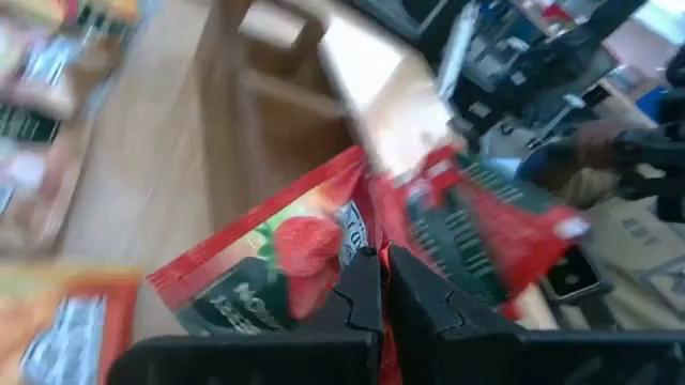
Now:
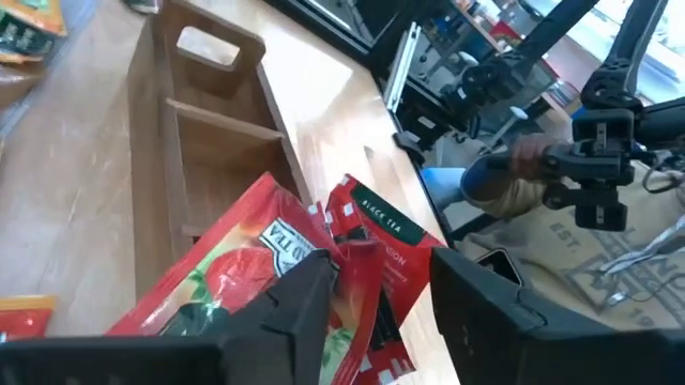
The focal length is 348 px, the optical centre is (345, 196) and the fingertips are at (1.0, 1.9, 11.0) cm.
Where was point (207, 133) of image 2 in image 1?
[274, 109]
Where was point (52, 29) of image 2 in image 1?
[127, 18]
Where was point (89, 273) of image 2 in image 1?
[168, 249]
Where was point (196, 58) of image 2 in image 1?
[258, 38]
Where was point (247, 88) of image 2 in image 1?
[308, 66]
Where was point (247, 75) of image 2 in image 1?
[308, 53]
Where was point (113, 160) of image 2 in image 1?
[187, 138]
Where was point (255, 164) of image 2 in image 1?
[317, 144]
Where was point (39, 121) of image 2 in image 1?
[119, 101]
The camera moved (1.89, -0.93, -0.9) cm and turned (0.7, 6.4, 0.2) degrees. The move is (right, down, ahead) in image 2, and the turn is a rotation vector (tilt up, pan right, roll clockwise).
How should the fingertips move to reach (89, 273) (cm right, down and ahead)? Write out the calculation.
Same point in image 1: (168, 249)
Lens distortion: small, but the parallax is too slight for a reliable depth
Depth by eye ≈ 14.8 cm
Right of the camera = (x - centre x) * depth / focal length = (89 - 345) * 14.8 / 348 = -10.9 cm
Down from the camera = (y - centre y) * depth / focal length = (273 - 196) * 14.8 / 348 = 3.3 cm
Offset = (right, down, depth) - fingertips = (-10.9, 3.3, 14.8) - (1.0, 1.9, 11.0) = (-11.9, 1.4, 3.8) cm
Is that point where the fingertips would close? no
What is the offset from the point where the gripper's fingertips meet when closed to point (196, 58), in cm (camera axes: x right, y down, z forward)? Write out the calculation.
Same point in image 1: (258, 38)
Lens distortion: small, but the parallax is too slight for a reliable depth
Depth by eye ≈ 24.5 cm
Right of the camera = (x - centre x) * depth / focal length = (196 - 345) * 24.5 / 348 = -10.5 cm
Down from the camera = (y - centre y) * depth / focal length = (58 - 196) * 24.5 / 348 = -9.7 cm
Offset = (right, down, depth) - fingertips = (-10.5, -9.7, 24.5) - (1.0, 1.9, 11.0) = (-11.5, -11.6, 13.5) cm
Is that point where the fingertips would close? no
